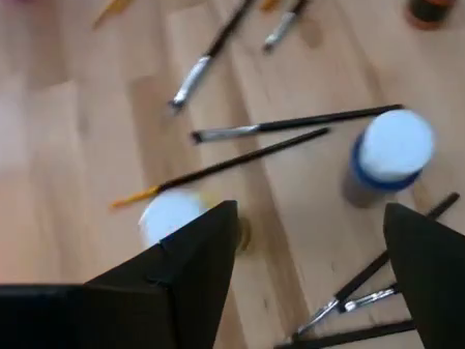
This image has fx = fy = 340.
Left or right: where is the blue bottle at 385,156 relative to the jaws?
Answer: My answer: right.
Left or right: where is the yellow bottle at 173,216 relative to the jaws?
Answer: My answer: left.
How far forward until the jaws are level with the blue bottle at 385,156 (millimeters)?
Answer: Roughly 35 mm ahead of the tips.
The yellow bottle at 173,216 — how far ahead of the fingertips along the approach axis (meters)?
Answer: I'd say 0.024 m.
